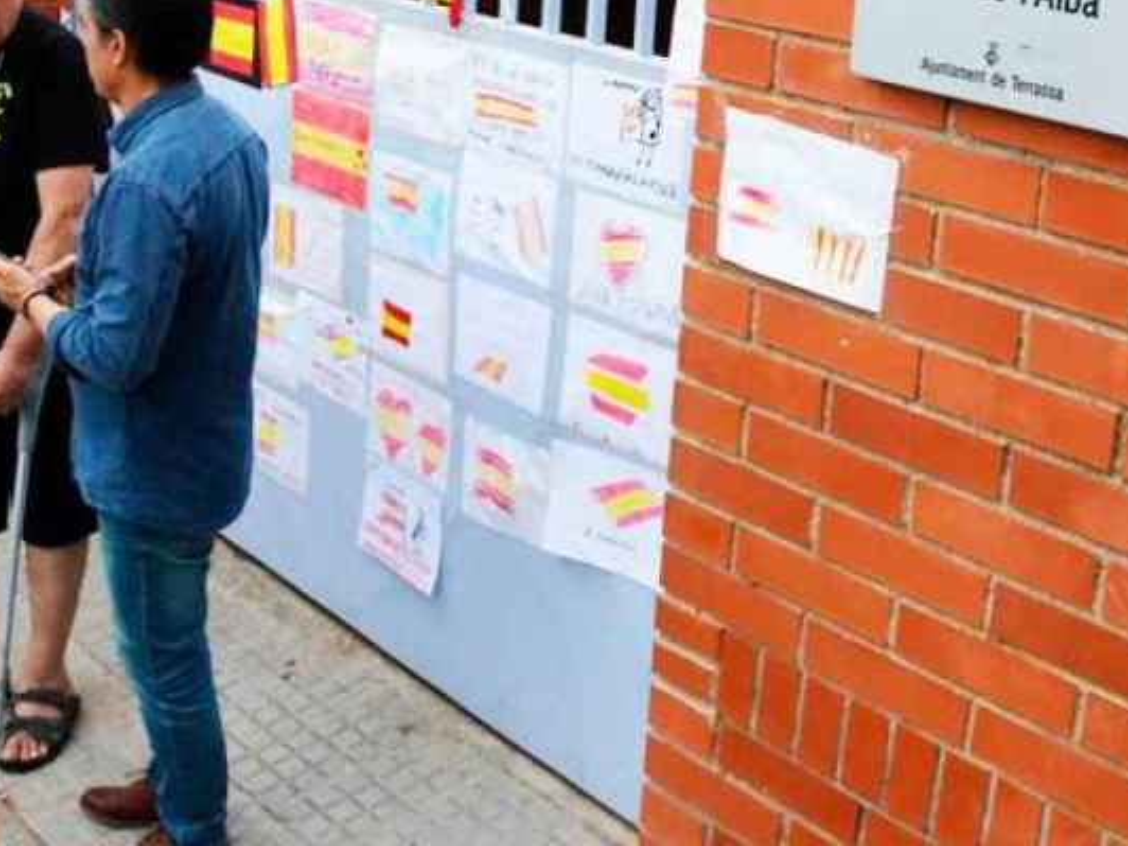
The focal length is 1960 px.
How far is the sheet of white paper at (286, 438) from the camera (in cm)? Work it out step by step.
Edges: (283, 393), (281, 485)
Actual span ≈ 23.6 cm
Span in pixels = √((283 − 281)² + (485 − 393)²) = 92 px
Distance = focal length × actual span ÷ span in pixels = 1960 × 23.6 ÷ 92 = 502.8 cm
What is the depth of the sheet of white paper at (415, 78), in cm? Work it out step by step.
Edges: (421, 28), (421, 140)
Actual span ≈ 24.5 cm
Span in pixels = 140 − 28 = 112 px
Distance = focal length × actual span ÷ span in pixels = 1960 × 24.5 ÷ 112 = 428.8 cm
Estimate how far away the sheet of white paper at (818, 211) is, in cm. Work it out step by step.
Edges: (726, 109), (882, 310)
Actual span ≈ 34.9 cm
Span in pixels = √((882 − 726)² + (310 − 109)²) = 254 px
Distance = focal length × actual span ÷ span in pixels = 1960 × 34.9 ÷ 254 = 269.3 cm
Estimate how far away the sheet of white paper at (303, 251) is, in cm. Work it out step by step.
Edges: (308, 192), (308, 290)
Actual span ≈ 24.0 cm
Span in pixels = 290 − 192 = 98 px
Distance = focal length × actual span ÷ span in pixels = 1960 × 24.0 ÷ 98 = 480.0 cm
